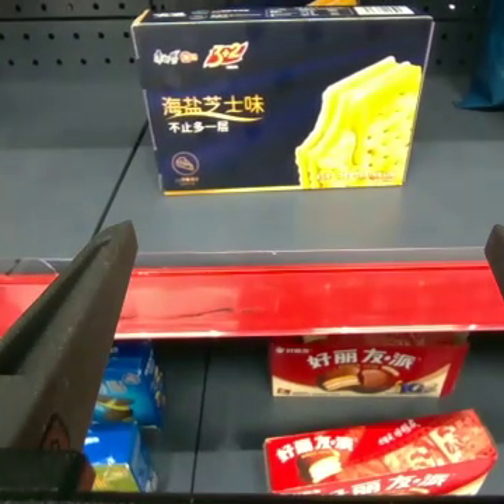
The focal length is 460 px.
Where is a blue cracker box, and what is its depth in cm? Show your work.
Pixel: (282, 101)
Endpoints: (145, 103), (421, 94)
Apparent size = sqrt((421 - 145)^2 + (103 - 94)^2) = 276 px
Physical size: about 16.7 cm
Depth = focal length * physical size / apparent size = 460 * 16.7 / 276 = 27.8 cm
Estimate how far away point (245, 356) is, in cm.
70.1
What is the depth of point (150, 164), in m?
0.349
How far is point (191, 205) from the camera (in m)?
0.304
